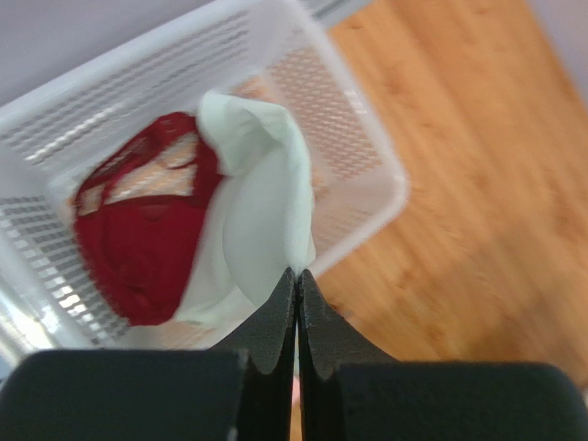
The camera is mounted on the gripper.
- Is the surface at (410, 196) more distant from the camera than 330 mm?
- yes
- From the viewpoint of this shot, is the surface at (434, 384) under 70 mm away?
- yes
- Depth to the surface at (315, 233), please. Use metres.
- 0.433 m
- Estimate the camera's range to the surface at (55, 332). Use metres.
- 0.329 m
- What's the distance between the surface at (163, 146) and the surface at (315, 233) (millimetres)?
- 195 mm
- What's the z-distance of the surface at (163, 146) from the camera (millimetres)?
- 446 mm
